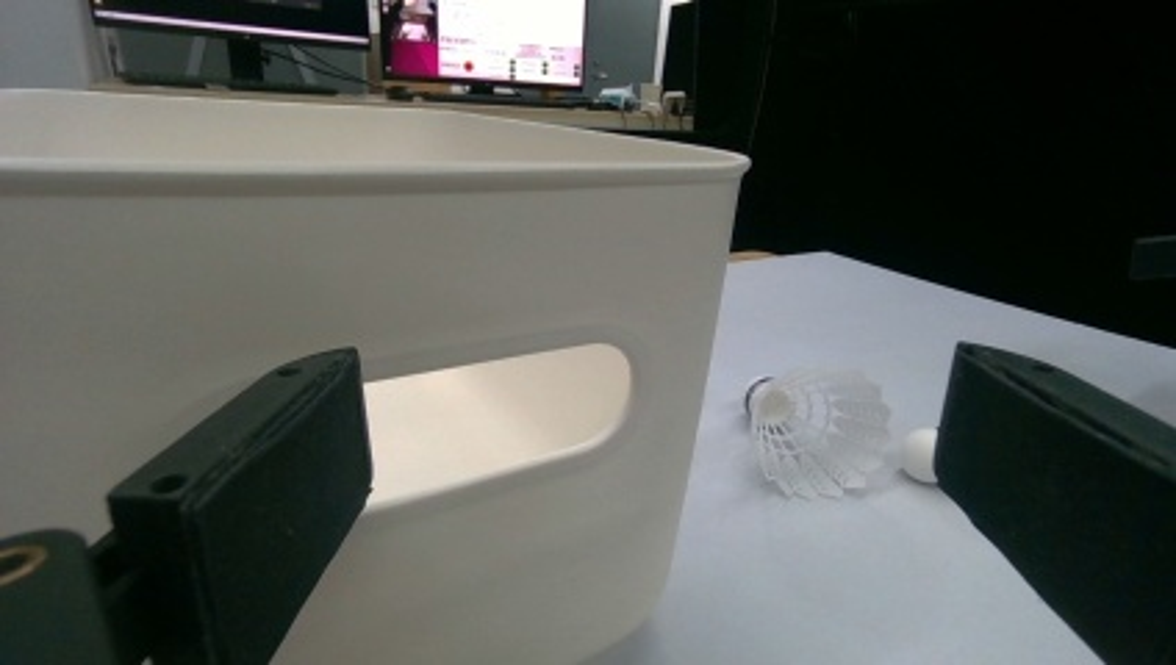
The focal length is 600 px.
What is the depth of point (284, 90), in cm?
148.8
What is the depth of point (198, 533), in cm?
5.4
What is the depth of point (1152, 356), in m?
0.456
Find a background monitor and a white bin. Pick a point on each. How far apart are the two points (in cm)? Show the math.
Background monitor: pixel (483, 45), depth: about 173.3 cm
White bin: pixel (239, 236), depth: about 8.7 cm
Difference in the image plane: about 85.5 cm
Depth difference = 173.3 - 8.7 = 164.6 cm
Total distance = sqrt(difference in the image plane^2 + depth difference^2) = sqrt(85.5^2 + 164.6^2) = 185.5 cm
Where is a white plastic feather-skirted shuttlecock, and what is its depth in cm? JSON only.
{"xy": [805, 455], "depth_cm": 30.0}
